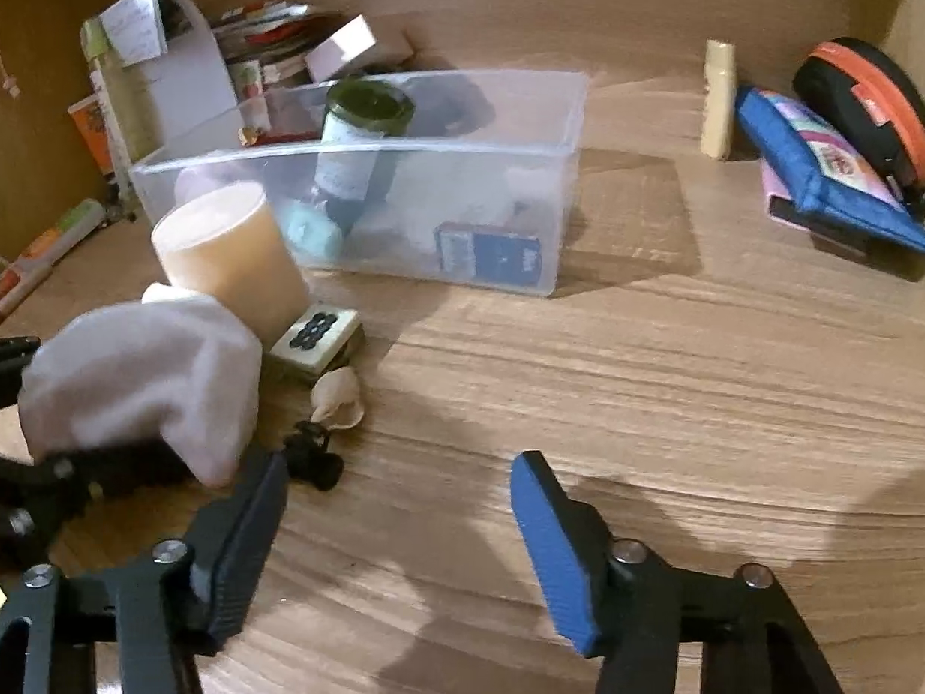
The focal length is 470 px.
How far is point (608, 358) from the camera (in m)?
0.17
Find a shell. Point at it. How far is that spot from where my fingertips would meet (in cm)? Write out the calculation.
Where the fingertips would meet: pixel (399, 475), depth: about 12.9 cm
Shell: pixel (339, 400), depth: about 16.1 cm
Ahead = object depth - fingertip depth = 16.1 - 12.9 = 3.2 cm
Right of the fingertips: about -2.1 cm
Down from the fingertips: about -1.8 cm
Total distance = sqrt(ahead^2 + right^2 + down^2) = sqrt(3.2^2 + (-2.1)^2 + (-1.8)^2) = 4.2 cm
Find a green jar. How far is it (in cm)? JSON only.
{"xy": [361, 148], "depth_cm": 18.1}
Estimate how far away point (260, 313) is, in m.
0.18
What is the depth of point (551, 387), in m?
0.16
